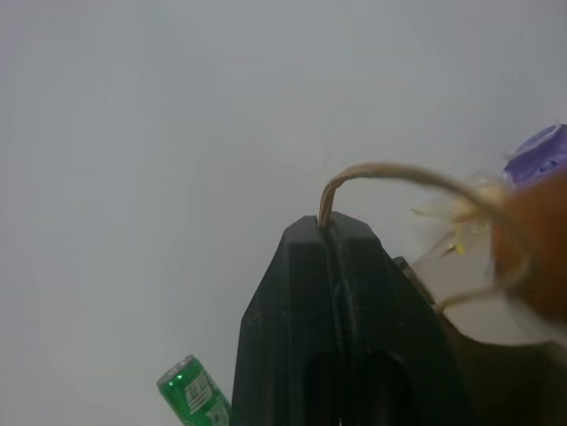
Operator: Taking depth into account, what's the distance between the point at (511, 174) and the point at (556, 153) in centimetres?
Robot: around 7.0 cm
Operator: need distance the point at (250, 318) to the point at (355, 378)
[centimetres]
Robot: around 2.0 cm
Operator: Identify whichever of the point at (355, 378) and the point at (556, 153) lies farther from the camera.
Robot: the point at (556, 153)
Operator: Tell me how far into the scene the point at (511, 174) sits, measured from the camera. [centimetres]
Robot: around 64.5 cm
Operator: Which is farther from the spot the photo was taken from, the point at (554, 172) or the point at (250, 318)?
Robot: the point at (554, 172)
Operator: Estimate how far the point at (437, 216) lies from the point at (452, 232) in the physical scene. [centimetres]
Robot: around 4.5 cm
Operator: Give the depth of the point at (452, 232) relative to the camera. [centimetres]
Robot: around 65.5 cm
